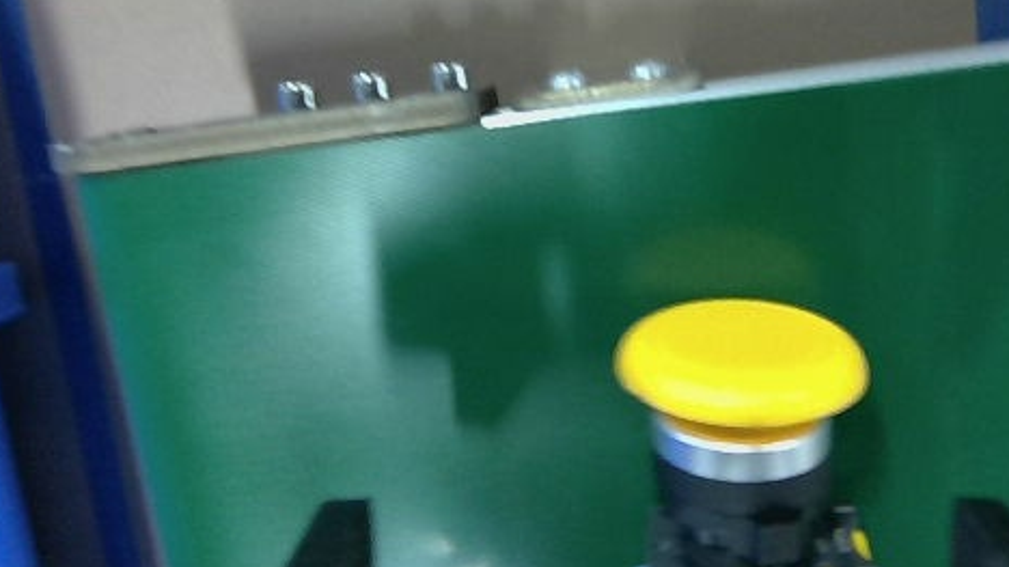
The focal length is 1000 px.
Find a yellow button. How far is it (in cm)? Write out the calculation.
Position in the image: (749, 367)
Opposite edges: (615, 369), (867, 369)
Apparent size = 867 - 615 = 252 px
Physical size ~ 4.4 cm
Depth = focal length * physical size / apparent size = 1000 * 4.4 / 252 = 17.5 cm
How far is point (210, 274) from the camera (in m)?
0.18
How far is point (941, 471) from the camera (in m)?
0.18
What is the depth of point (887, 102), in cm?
17.3
